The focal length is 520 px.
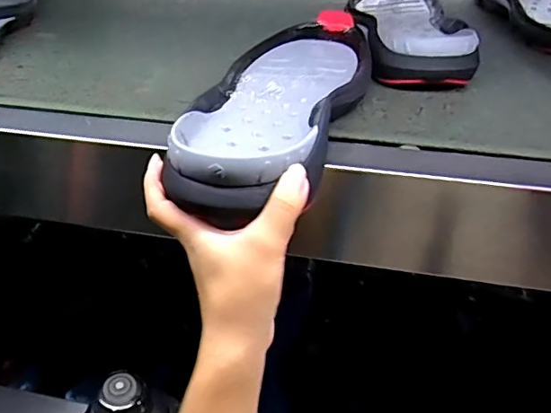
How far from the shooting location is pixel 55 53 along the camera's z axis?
581 mm

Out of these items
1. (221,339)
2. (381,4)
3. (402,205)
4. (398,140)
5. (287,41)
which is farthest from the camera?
(402,205)

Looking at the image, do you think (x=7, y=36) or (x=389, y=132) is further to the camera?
(x=7, y=36)

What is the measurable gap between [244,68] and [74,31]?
11.20 inches

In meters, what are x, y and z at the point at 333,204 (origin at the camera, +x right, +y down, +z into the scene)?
(0.088, -0.003, 0.826)

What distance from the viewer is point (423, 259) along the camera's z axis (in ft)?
2.845

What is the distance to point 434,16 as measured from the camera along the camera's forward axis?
0.630 m

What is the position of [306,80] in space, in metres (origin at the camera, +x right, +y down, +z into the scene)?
(0.027, -0.115, 0.482)

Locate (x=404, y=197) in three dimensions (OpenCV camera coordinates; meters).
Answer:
(0.195, -0.014, 0.813)

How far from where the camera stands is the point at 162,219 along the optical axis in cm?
32.2

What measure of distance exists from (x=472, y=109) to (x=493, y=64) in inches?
4.82

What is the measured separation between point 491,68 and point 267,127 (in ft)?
1.001

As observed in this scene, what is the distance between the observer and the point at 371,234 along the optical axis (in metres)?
0.869

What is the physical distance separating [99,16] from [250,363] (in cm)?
59.0

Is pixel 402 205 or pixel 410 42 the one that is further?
pixel 402 205

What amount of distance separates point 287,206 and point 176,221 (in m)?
0.071

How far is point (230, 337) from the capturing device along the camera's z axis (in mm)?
283

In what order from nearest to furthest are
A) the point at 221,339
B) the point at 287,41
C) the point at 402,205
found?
1. the point at 221,339
2. the point at 287,41
3. the point at 402,205

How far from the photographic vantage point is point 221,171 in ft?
0.992

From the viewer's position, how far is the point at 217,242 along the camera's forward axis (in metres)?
0.302

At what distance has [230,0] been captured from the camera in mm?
777

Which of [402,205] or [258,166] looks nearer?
[258,166]

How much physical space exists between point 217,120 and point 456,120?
0.723ft
